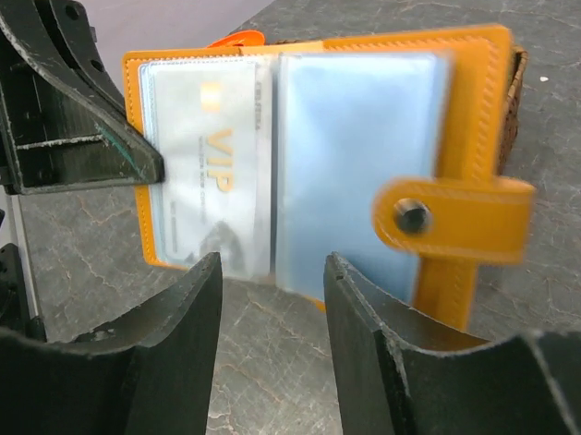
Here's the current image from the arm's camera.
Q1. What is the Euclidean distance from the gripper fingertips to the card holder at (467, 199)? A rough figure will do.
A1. 0.07m

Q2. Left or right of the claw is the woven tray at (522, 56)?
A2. right

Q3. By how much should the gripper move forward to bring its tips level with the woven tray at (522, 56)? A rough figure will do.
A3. 0.20m

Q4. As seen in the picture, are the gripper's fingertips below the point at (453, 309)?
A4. no

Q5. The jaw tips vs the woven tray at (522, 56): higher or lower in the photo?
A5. lower

